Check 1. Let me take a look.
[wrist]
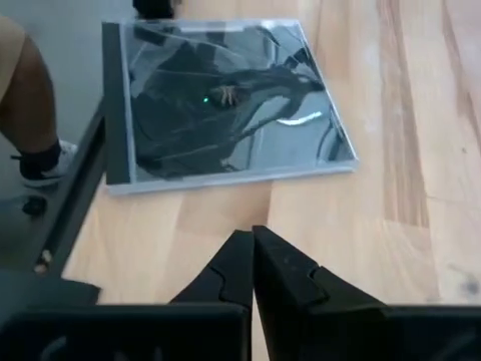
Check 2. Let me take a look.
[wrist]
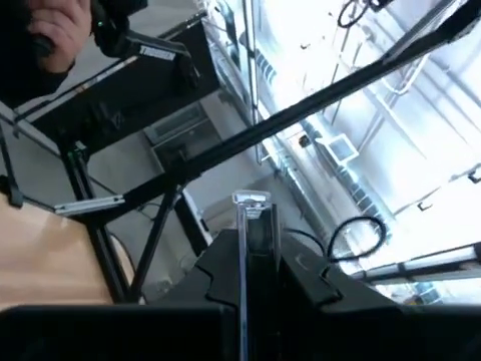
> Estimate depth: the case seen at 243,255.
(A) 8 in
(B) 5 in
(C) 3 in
C
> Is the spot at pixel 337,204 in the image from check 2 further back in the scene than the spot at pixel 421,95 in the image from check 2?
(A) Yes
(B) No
A
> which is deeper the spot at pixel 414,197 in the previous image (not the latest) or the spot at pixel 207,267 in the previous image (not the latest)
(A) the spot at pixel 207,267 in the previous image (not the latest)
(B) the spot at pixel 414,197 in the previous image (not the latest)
B
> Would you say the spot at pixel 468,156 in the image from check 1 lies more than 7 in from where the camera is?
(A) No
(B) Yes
B
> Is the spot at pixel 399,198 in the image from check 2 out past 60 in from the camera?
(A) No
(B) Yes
B
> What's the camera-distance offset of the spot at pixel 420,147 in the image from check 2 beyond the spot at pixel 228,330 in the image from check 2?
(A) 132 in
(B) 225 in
A
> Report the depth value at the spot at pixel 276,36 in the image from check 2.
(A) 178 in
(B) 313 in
A
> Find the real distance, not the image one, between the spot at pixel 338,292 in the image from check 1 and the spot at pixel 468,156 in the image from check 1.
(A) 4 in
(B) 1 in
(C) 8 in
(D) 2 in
C
